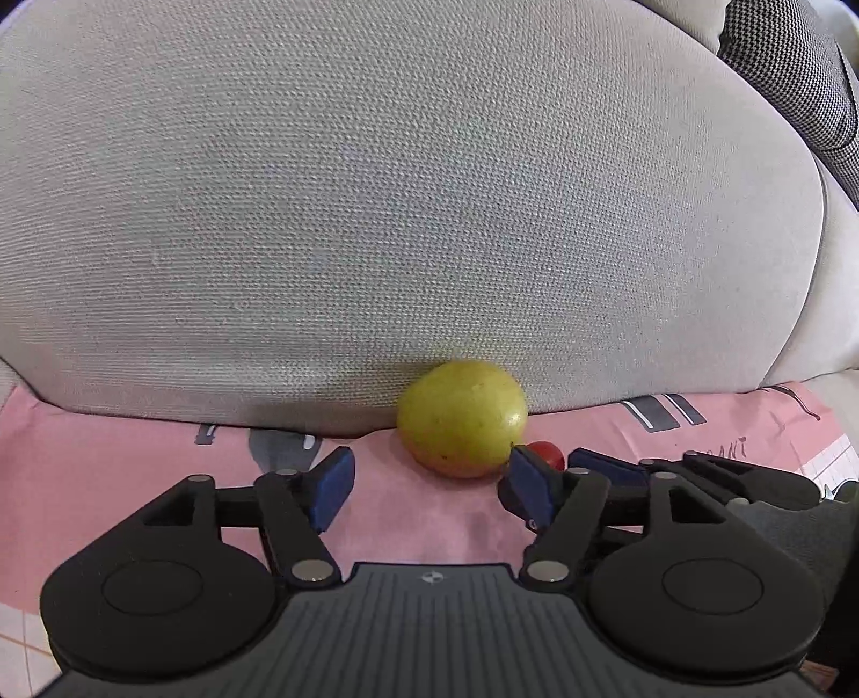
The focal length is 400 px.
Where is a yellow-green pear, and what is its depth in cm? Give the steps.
Location: (463, 416)
Endpoints: (397, 415), (526, 422)
Span in pixels = √((526 − 397)² + (422 − 415)²) = 129 px
Physical span ≈ 6.8 cm
Distance from the camera = focal length × physical span / span in pixels = 400 × 6.8 / 129 = 21.1 cm
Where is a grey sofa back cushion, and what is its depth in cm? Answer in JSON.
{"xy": [407, 203], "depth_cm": 17.1}
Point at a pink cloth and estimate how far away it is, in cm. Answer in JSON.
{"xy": [133, 472], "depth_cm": 16.9}
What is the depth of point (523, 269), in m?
0.202
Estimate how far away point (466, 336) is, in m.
0.214
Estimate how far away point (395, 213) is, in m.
0.172
